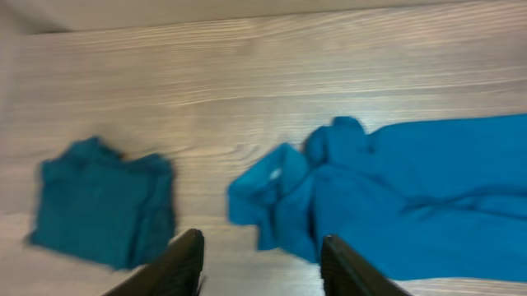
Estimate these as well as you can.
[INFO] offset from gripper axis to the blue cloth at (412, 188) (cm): right 23.6, down 17.1
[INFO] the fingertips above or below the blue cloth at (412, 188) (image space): below
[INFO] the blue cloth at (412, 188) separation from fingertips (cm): 40.5
